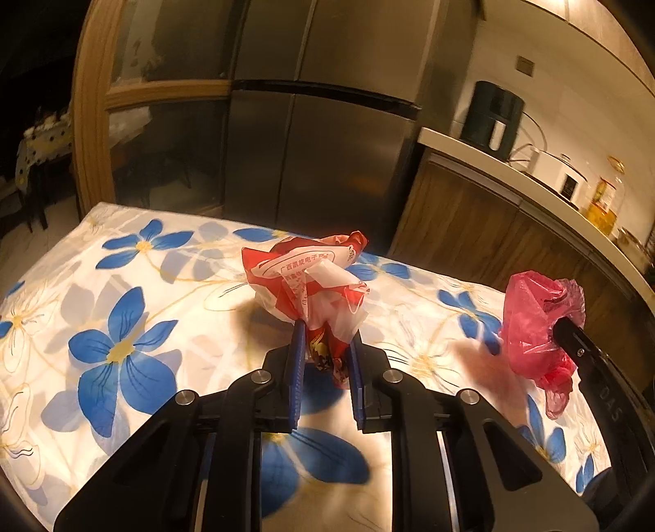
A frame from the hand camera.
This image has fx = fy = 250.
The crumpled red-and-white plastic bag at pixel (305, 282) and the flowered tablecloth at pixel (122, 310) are 15 cm apart.
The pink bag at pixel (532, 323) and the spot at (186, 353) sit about 23 cm from each other.
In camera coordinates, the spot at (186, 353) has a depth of 14 cm.
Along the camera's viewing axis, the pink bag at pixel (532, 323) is 13 cm out.
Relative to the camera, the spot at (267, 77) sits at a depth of 65 cm.
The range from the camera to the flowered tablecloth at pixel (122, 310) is 14 cm.
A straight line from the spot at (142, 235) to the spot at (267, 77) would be 73 cm long.
